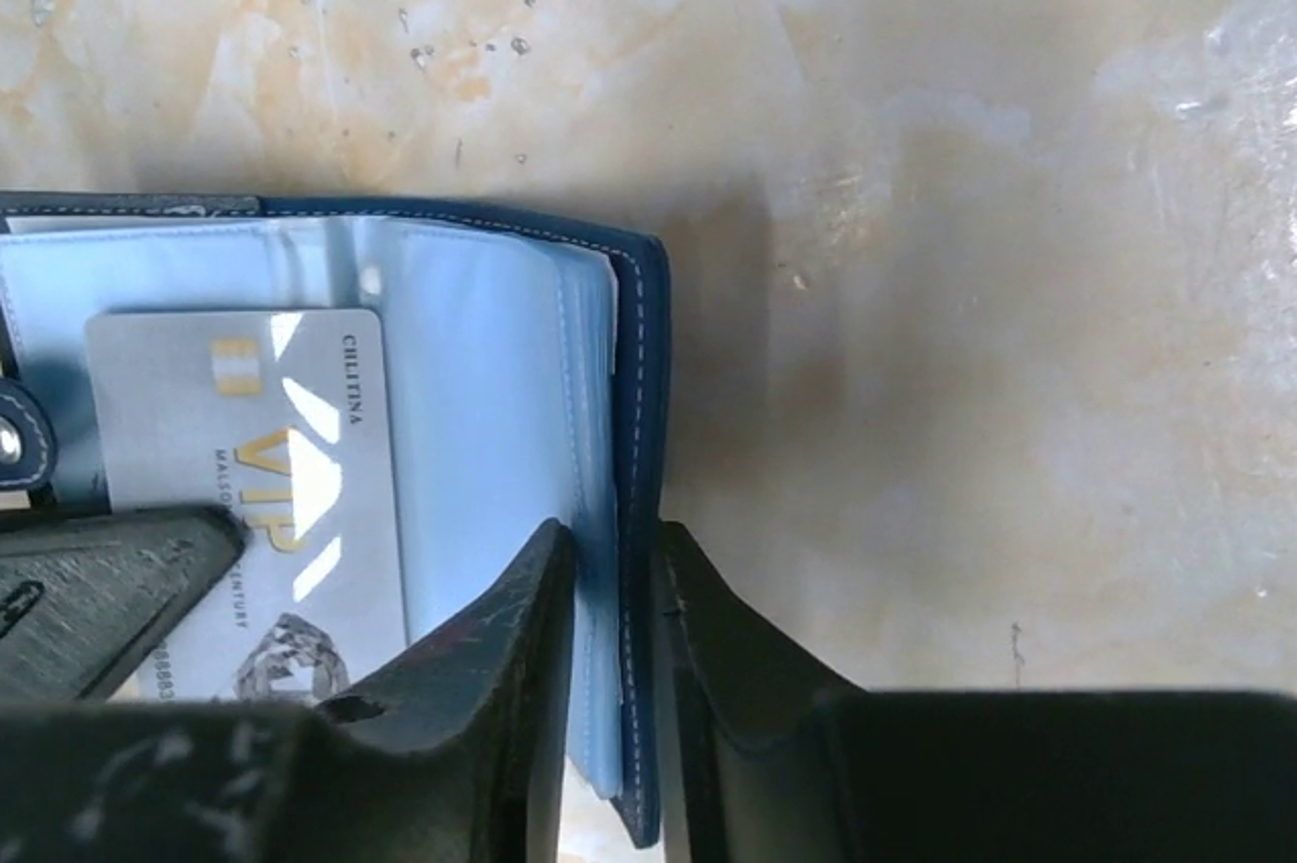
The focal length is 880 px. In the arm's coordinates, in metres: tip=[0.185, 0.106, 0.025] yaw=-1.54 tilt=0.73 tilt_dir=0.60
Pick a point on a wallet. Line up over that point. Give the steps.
Wallet: at (408, 259)
Where the gripper would land: (616, 533)
Gap right in the image ≈ -0.045 m
Gap up in the image ≈ 0.043 m
Image right, in the arm's axes = (cos(yaw), sin(yaw)) = (cos(-1.54), sin(-1.54)) = (0.031, -1.000)
Image up, in the arm's axes = (-sin(yaw), cos(yaw)) = (1.000, 0.031)
Move = gap right * image right + gap up * image up = -0.045 * (0.031, -1.000) + 0.043 * (1.000, 0.031) = (0.042, 0.046) m
New position = tip + move = (0.185, 0.106) + (0.042, 0.046) = (0.227, 0.152) m
Length of the move = sqrt(0.042^2 + 0.046^2) = 0.062 m
Lined up already (within 0.02 m)? 0.062 >= 0.02, so no
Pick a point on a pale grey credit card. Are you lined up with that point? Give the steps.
Pale grey credit card: at (241, 395)
Where the gripper would land: (616, 533)
Gap right in the image ≈ -0.076 m
Gap up in the image ≈ 0.017 m
Image right, in the arm's axes = (cos(yaw), sin(yaw)) = (cos(-1.54), sin(-1.54)) = (0.031, -1.000)
Image up, in the arm's axes = (-sin(yaw), cos(yaw)) = (1.000, 0.031)
Move = gap right * image right + gap up * image up = -0.076 * (0.031, -1.000) + 0.017 * (1.000, 0.031) = (0.015, 0.077) m
New position = tip + move = (0.185, 0.106) + (0.015, 0.077) = (0.200, 0.183) m
Length of the move = sqrt(0.015^2 + 0.077^2) = 0.078 m
Lined up (within 0.02 m)? 0.078 >= 0.02, so no
